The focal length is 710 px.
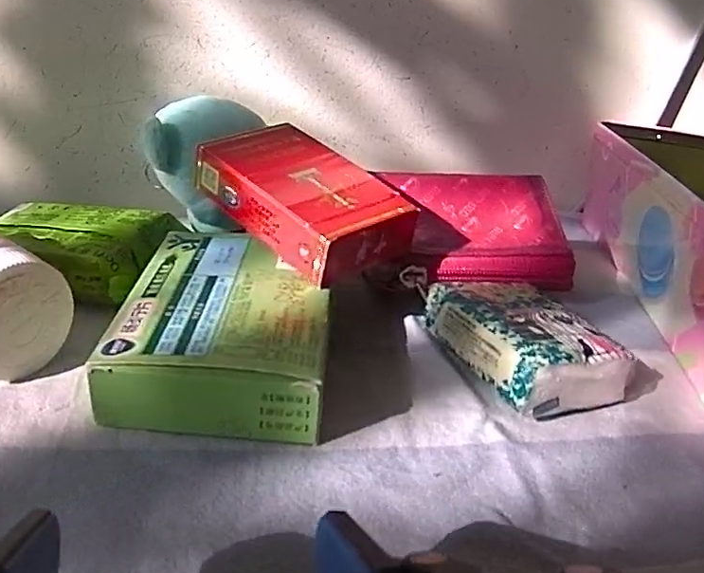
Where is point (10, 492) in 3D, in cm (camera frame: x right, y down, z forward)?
(-10.6, 6.5, 19.7)

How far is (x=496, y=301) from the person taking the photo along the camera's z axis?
0.950 ft

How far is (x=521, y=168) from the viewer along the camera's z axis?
1.559 feet

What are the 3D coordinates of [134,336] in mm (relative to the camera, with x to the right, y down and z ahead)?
(-76, 17, 238)

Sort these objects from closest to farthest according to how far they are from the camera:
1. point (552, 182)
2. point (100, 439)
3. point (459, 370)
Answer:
point (100, 439) < point (459, 370) < point (552, 182)

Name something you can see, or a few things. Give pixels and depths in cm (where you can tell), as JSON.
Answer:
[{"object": "small green pack", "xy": [88, 240], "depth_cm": 32.7}, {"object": "tissue pack", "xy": [523, 343], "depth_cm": 25.1}, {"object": "magenta pouch", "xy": [486, 226], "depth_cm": 33.9}, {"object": "large green box", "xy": [217, 339], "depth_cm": 23.8}, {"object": "red box", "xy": [300, 201], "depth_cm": 28.9}, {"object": "teal plush toy", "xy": [192, 139]}]

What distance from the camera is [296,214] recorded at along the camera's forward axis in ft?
0.915

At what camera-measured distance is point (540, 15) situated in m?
0.429

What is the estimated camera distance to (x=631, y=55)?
45.0 cm

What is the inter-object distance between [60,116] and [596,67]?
1.159ft

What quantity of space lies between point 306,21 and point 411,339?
215 mm

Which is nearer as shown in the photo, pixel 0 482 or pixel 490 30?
pixel 0 482

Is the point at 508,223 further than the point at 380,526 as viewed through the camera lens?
Yes

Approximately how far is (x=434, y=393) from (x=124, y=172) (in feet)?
0.859

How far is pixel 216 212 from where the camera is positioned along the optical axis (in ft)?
1.167

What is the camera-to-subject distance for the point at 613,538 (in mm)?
202

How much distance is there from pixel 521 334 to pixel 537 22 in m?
0.262

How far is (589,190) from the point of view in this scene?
458mm
